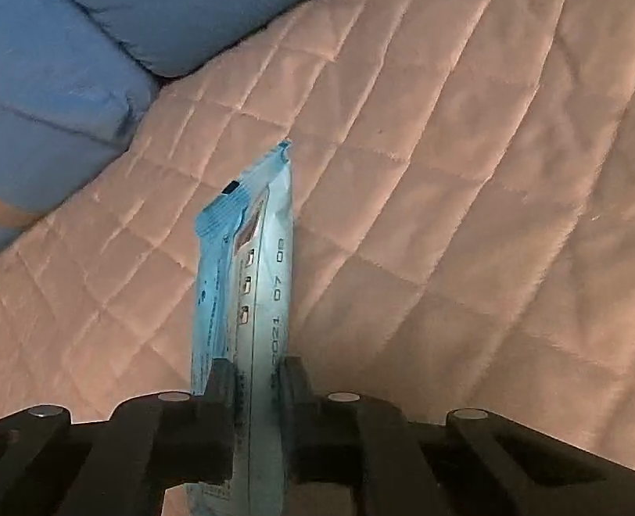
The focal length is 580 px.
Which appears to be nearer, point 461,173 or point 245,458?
point 245,458

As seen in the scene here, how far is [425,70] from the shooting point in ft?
0.83

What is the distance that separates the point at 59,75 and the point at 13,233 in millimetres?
199

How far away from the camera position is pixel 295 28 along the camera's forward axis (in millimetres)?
328

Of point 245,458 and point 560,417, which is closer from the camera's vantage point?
point 245,458

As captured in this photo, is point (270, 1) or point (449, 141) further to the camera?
point (270, 1)

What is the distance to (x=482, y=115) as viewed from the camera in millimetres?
221

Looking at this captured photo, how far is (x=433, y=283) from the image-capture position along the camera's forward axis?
0.21 metres

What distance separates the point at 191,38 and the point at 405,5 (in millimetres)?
155

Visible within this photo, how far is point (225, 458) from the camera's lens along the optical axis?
0.09m

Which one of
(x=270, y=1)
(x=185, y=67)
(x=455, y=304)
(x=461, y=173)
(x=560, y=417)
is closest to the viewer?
(x=560, y=417)

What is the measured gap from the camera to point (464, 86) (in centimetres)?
23.4

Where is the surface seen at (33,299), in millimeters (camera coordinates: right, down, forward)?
(-231, 36, 437)

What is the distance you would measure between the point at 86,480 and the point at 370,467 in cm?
3.7

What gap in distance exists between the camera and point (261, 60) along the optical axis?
0.34 meters

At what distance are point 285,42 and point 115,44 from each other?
0.457 feet

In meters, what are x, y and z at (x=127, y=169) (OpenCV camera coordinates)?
(-0.135, -0.063, 0.397)

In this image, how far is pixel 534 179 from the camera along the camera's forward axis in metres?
0.20

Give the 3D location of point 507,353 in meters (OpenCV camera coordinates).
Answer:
(0.060, 0.030, 0.177)

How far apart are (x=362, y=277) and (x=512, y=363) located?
7.6 cm

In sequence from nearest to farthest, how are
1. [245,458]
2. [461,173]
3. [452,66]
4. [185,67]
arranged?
[245,458], [461,173], [452,66], [185,67]

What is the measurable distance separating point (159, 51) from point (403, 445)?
14.19 inches

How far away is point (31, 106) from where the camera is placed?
375mm
